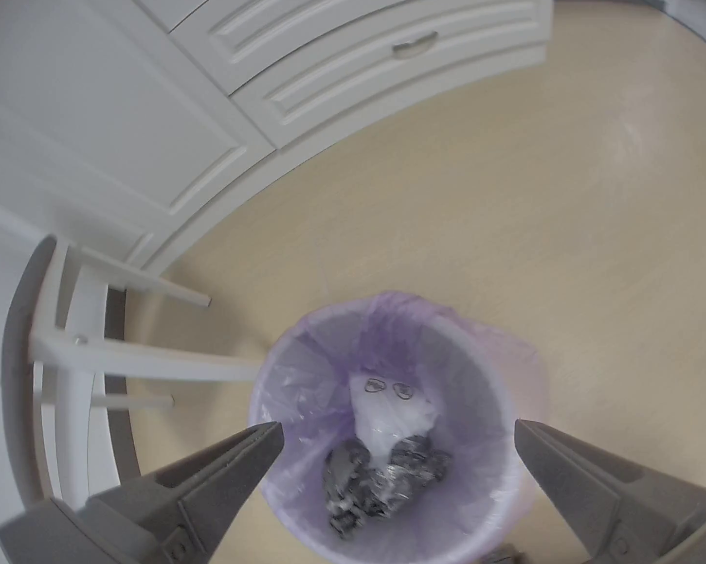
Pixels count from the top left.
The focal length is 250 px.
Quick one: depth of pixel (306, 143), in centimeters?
62.3
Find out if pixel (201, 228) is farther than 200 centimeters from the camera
No
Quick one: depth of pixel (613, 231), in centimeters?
30.2
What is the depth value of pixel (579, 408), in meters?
0.258
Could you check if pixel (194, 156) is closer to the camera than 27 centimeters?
No
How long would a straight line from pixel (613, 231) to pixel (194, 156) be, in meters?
0.897
